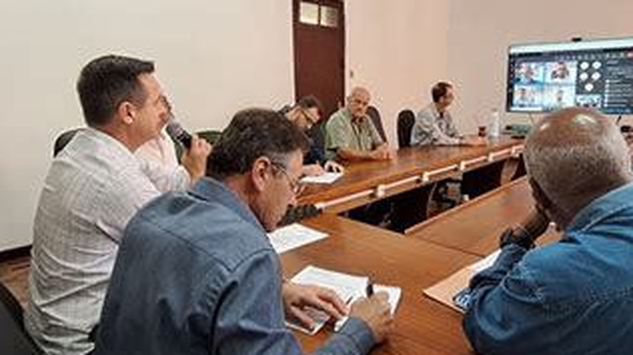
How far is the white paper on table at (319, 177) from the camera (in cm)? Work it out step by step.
Endpoints: (302, 178), (340, 177)
True size ~ 21.4 cm
Size in the image = sqrt((340 - 302)**2 + (178 - 177)**2) = 38 px
Focal length ~ 430 px
Distance = focal length * true size / size in the image = 430 * 21.4 / 38 = 242.2 cm
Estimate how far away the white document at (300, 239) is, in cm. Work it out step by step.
Endpoints: (276, 251), (326, 233)
True size ~ 19.8 cm
Size in the image = sqrt((326 - 276)**2 + (251 - 233)**2) = 53 px
Distance = focal length * true size / size in the image = 430 * 19.8 / 53 = 160.6 cm
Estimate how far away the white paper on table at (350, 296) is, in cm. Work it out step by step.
Endpoints: (290, 281), (398, 304)
True size ~ 31.0 cm
Size in the image = sqrt((398 - 290)**2 + (304 - 281)**2) = 110 px
Distance = focal length * true size / size in the image = 430 * 31.0 / 110 = 121.2 cm
